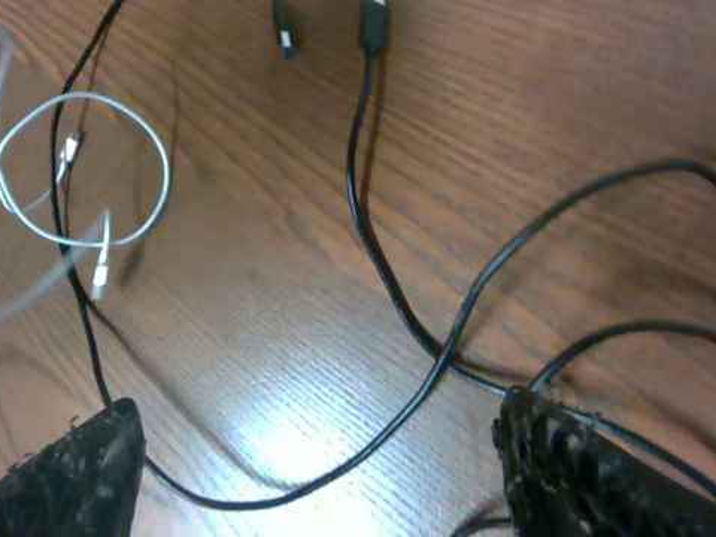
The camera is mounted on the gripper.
**Question:** Across and up/down, how far is the black plug at (376,35) from where the TCP is pointing, in cm?
**Answer:** 3.8 cm to the right and 7.7 cm up.

**Question:** How far must the end effector move forward until its tips are level with the black plug at (376,35), in cm?
**Answer:** 23.7 cm more.

